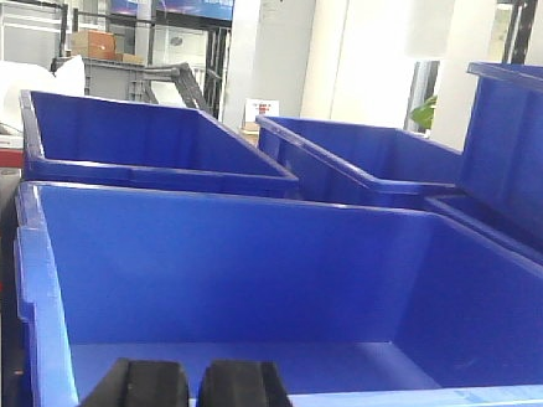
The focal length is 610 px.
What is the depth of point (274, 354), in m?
0.659
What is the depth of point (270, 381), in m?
0.109
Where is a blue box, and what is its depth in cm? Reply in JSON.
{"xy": [81, 139], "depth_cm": 122.5}
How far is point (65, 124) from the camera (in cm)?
121.5
